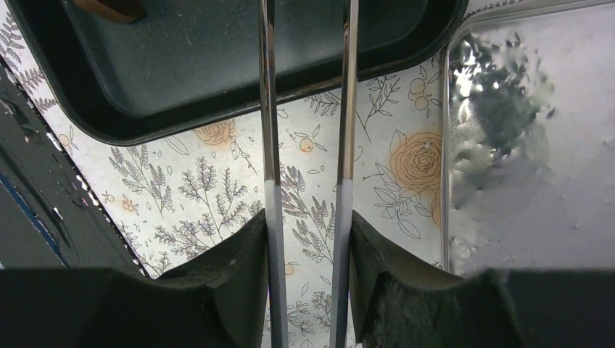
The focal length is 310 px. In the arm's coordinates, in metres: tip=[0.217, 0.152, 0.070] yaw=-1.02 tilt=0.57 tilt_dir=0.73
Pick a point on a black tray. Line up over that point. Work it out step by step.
Black tray: at (154, 76)
Spot straight below the gripper: (321, 173)
Offset right in the image ≈ -0.108 m
Offset up in the image ≈ 0.064 m
Image right, in the arm's axes = (cos(yaw), sin(yaw)) = (cos(-1.02), sin(-1.02)) = (0.523, -0.852)
Image up, in the arm's axes = (-sin(yaw), cos(yaw)) = (0.852, 0.523)
Move = offset right * image right + offset up * image up = -0.108 * (0.523, -0.852) + 0.064 * (0.852, 0.523) = (-0.002, 0.125) m
New position = tip + move = (0.217, 0.152) + (-0.002, 0.125) = (0.215, 0.277) m
Length of the move = sqrt((-0.002)^2 + 0.125^2) = 0.125 m
Lined up already (within 0.02 m)? 0.125 >= 0.02, so no
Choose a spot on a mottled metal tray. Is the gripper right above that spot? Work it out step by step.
Mottled metal tray: at (528, 170)
Spot straight below the gripper: (321, 173)
Offset right in the image ≈ 0.131 m
Offset up in the image ≈ 0.007 m
Image right, in the arm's axes = (cos(yaw), sin(yaw)) = (cos(-1.02), sin(-1.02)) = (0.523, -0.852)
Image up, in the arm's axes = (-sin(yaw), cos(yaw)) = (0.852, 0.523)
Move = offset right * image right + offset up * image up = 0.131 * (0.523, -0.852) + 0.007 * (0.852, 0.523) = (0.074, -0.108) m
New position = tip + move = (0.217, 0.152) + (0.074, -0.108) = (0.291, 0.044) m
Length of the move = sqrt(0.074^2 + (-0.108)^2) = 0.131 m
Lined up (within 0.02 m)? 0.131 >= 0.02, so no
